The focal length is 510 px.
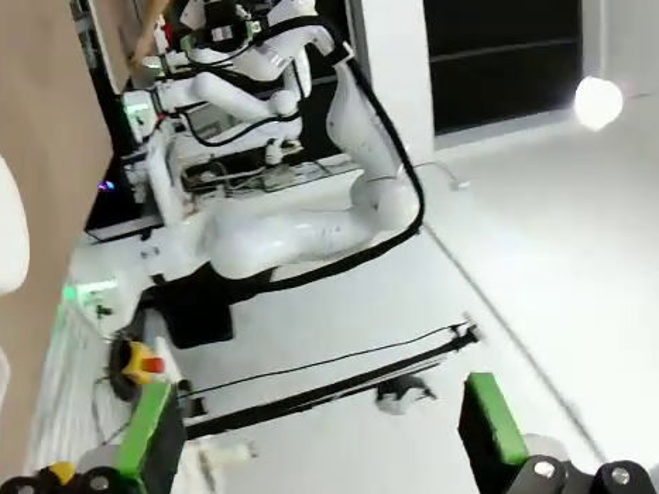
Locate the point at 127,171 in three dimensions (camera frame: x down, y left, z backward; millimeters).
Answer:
(-432, 1153, -2741)

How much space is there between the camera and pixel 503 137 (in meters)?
5.461

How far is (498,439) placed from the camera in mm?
115

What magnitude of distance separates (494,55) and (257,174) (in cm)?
287.1

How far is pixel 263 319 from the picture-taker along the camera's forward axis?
146.19 inches

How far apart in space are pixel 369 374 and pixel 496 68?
17.010 ft

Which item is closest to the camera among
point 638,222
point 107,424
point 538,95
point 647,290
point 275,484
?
point 107,424

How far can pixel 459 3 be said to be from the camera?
4.668m

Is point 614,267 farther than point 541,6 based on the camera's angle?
No

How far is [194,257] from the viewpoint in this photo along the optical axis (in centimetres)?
99.1

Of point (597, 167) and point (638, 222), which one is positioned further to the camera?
point (597, 167)

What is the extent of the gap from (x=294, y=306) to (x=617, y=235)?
8.844 ft

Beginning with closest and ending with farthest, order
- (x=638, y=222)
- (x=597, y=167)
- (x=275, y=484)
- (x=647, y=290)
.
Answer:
(x=275, y=484)
(x=647, y=290)
(x=638, y=222)
(x=597, y=167)

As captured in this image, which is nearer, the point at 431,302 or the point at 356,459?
the point at 356,459

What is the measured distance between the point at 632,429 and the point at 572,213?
218.9 centimetres

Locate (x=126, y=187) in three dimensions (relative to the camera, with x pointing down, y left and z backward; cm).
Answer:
(-34.1, 115.2, -272.4)

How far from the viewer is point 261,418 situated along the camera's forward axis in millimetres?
784

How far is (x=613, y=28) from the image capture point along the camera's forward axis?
189.77 inches

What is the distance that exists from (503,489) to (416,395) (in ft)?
4.336

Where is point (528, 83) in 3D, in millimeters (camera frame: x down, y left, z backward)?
(-1883, -2308, -5396)

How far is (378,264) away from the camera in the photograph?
13.246ft

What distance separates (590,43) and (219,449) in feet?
19.370

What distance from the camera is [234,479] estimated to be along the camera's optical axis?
2655 mm
